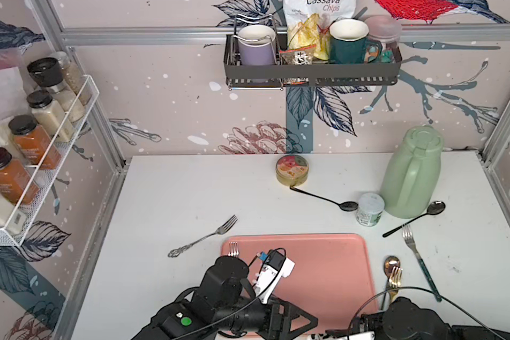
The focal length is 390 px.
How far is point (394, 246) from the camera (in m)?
1.03
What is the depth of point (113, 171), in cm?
127.1
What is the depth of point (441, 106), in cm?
117.9
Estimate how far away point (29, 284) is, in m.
0.85
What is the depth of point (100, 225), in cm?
114.0
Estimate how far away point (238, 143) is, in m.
1.25
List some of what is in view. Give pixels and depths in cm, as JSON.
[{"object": "round gold tin", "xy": [291, 171], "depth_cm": 115.6}, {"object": "clear plastic bag", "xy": [2, 100], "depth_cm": 72.0}, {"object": "black spoon near tin", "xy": [345, 205], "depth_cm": 111.4}, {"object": "white wire spice rack", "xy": [0, 219], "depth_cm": 63.3}, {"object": "green thermos jug", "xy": [411, 176], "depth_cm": 91.9}, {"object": "beige spice jar", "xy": [49, 116], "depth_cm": 77.4}]
